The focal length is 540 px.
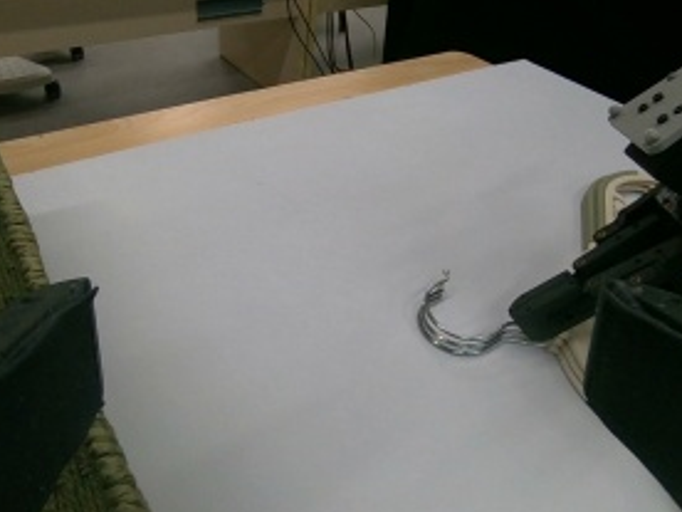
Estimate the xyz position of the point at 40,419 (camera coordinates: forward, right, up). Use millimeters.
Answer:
(69, -41, -22)

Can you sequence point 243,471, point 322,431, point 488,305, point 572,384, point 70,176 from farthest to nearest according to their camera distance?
point 70,176 → point 488,305 → point 572,384 → point 322,431 → point 243,471

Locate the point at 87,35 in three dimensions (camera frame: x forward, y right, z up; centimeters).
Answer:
(132.3, -64.9, 56.5)

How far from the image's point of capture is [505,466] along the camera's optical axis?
0.869ft

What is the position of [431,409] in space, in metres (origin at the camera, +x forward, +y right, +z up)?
(0.284, 0.046, -0.080)

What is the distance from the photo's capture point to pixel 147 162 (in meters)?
0.429

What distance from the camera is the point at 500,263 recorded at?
38.6cm

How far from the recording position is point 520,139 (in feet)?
1.758

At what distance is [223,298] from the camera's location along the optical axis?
324 millimetres

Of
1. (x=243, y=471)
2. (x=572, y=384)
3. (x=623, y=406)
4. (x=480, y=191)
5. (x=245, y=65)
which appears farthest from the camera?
(x=245, y=65)

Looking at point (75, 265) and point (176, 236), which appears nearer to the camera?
point (75, 265)

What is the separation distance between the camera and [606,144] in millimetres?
548

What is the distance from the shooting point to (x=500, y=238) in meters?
0.408

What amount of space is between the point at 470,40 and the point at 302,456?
143.0 centimetres

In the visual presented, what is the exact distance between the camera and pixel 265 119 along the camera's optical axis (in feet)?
1.659

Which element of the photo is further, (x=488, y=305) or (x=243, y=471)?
(x=488, y=305)

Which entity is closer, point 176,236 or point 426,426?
point 426,426

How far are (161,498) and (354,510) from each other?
0.085 metres

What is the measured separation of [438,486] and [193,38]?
2370 mm

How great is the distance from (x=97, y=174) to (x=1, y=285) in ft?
0.441

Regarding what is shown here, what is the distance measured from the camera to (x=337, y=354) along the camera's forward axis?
0.303 metres

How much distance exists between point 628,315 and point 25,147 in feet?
1.651

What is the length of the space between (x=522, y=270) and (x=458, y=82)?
1.048 ft
